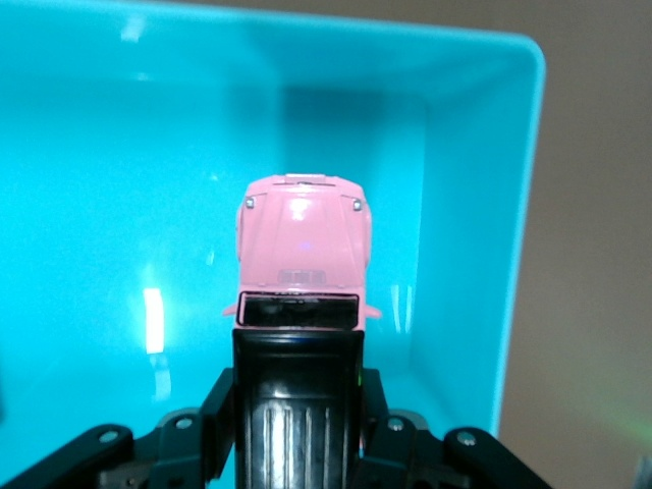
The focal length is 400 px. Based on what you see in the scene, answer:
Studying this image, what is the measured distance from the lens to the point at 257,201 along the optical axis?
15.1 cm

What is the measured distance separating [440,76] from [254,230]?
0.166 meters

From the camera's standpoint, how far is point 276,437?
0.136 metres

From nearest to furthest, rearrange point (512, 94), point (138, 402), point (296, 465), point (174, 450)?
point (174, 450)
point (296, 465)
point (512, 94)
point (138, 402)

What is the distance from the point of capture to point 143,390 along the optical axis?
0.915 ft

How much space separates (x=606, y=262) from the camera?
0.345m

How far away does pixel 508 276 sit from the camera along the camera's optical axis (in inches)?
8.18

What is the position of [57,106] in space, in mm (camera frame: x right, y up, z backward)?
(-157, 81, -226)

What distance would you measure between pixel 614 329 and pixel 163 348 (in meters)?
0.394

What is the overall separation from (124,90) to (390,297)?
0.227 meters

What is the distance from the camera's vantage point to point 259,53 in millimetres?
212

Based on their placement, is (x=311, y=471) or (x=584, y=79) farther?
(x=584, y=79)

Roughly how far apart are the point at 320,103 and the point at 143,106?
110mm

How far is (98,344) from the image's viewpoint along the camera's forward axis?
0.268 metres

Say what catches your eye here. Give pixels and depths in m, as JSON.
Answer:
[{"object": "jeep", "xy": [302, 250], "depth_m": 0.149}]

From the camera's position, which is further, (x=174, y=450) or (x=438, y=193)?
(x=438, y=193)

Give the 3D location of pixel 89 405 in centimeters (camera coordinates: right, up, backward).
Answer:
(-16.7, -11.1, -27.2)

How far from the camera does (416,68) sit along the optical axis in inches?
9.13
